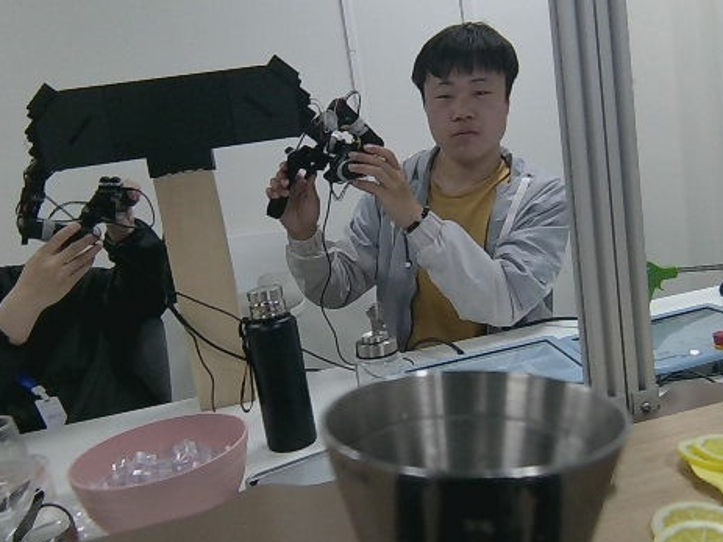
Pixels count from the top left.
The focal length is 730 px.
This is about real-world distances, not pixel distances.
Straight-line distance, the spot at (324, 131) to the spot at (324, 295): 41 cm.
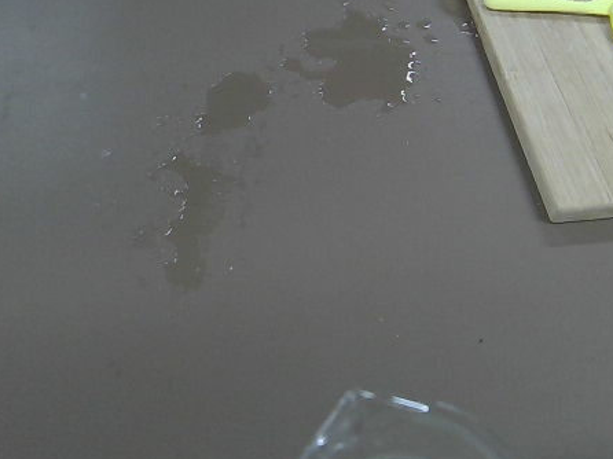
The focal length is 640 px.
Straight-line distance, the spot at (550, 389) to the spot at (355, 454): 12 cm.
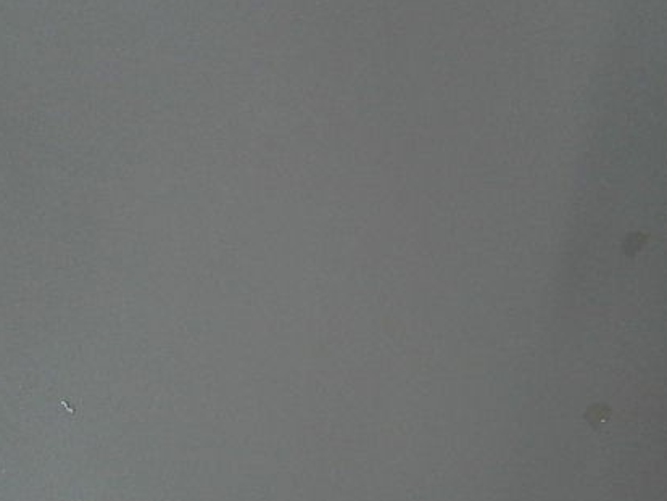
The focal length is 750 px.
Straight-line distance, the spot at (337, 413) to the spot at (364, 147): 13 cm.
